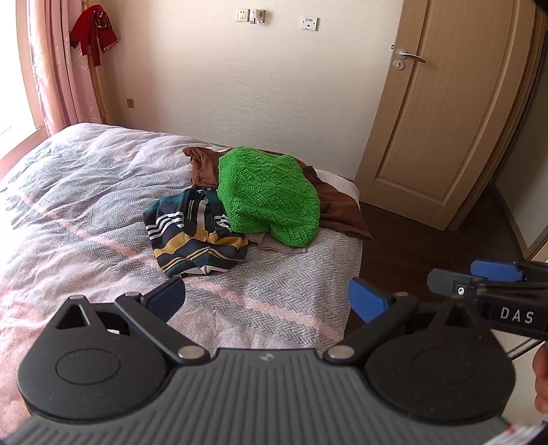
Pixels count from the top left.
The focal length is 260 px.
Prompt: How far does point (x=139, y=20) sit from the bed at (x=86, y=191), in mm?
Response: Around 1381 millimetres, point to point.

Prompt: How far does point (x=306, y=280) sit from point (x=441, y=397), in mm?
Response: Around 495 millimetres, point to point.

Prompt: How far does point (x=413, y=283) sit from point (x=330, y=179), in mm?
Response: Around 909 millimetres, point to point.

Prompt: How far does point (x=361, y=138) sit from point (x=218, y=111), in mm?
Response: Around 932 millimetres, point to point.

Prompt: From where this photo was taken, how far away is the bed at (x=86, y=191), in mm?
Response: About 654 millimetres from the camera.

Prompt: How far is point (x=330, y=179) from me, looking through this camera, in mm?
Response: Point (x=330, y=179) sits about 806 millimetres away.

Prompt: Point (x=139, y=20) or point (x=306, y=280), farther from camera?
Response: Point (x=139, y=20).

